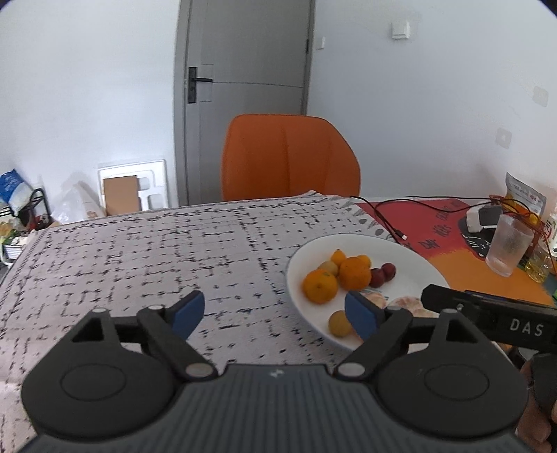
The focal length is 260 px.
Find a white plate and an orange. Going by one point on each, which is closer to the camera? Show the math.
White plate: pixel (416, 273), depth: about 31.4 cm
Orange: pixel (320, 286), depth: about 27.0 cm
Depths: 27.0 < 31.4
Closer to the camera: orange
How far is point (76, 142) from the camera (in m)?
1.21
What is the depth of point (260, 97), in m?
1.52
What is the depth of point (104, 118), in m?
1.22
